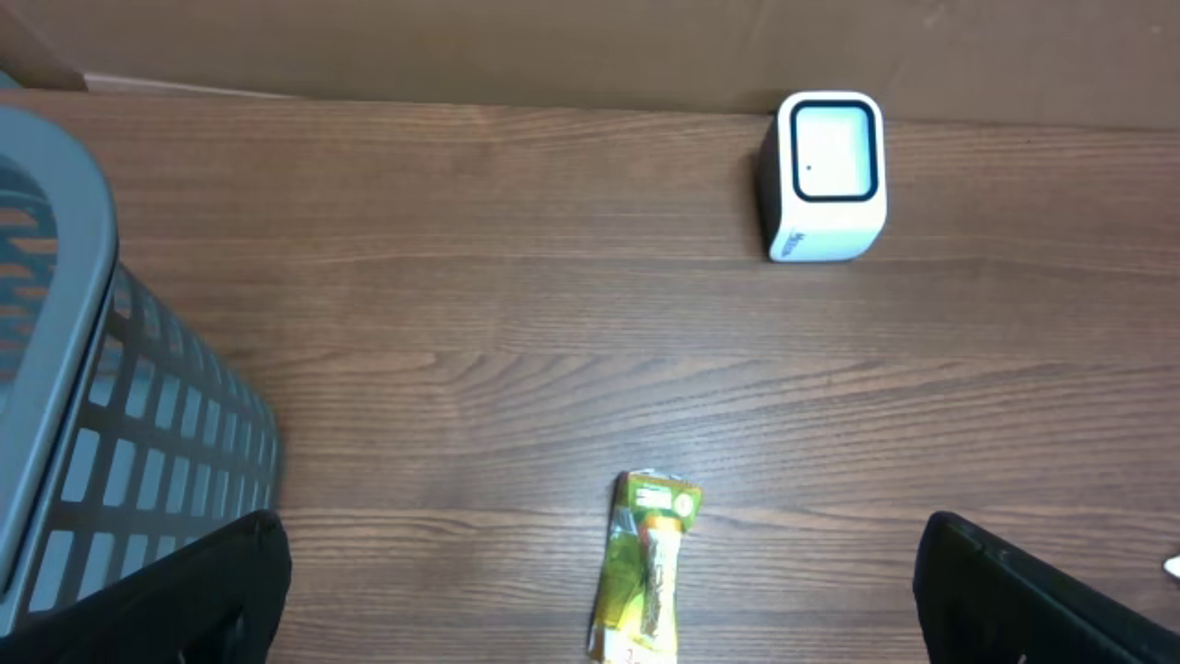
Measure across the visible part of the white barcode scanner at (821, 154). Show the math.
Physical size ≈ 14.0 cm
Edges: (821, 91), (821, 260)
Size in pixels = 260 - 91 = 169 px
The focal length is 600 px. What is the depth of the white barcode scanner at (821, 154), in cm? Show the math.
Distance = focal length × physical size / size in pixels = 600 × 14.0 / 169 = 49.7 cm
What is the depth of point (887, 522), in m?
0.460
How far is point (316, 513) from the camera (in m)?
0.439
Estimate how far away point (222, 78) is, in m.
0.574
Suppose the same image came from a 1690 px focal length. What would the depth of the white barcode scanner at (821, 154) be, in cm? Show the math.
Distance = focal length × physical size / size in pixels = 1690 × 14.0 / 169 = 140.0 cm
